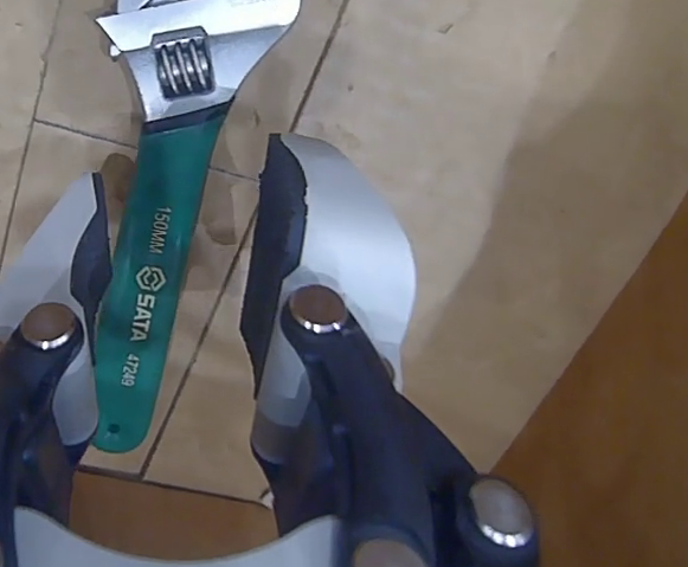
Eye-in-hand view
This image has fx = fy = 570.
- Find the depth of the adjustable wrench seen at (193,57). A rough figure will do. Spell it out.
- eleven centimetres
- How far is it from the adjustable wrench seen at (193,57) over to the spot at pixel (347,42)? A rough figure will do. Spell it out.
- four centimetres
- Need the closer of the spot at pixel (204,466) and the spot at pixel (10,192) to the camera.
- the spot at pixel (10,192)
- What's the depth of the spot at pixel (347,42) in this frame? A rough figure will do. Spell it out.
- thirteen centimetres
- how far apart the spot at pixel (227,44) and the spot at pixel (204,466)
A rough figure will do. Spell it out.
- fourteen centimetres
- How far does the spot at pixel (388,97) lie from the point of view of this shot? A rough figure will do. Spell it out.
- fourteen centimetres
